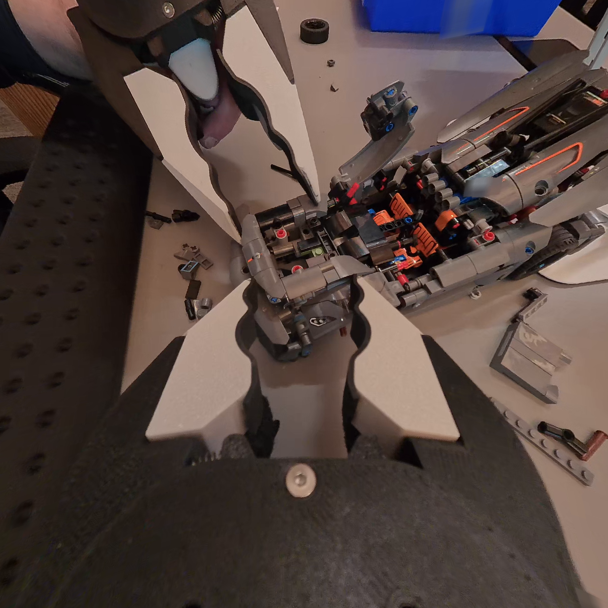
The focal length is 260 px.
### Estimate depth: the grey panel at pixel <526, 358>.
0.175 metres.

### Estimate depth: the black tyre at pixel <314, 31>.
0.368 metres.

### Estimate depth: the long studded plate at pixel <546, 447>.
0.156 metres.

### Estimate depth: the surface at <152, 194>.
0.246 metres.

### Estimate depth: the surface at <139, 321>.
0.191 metres.

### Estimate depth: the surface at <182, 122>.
0.145 metres.

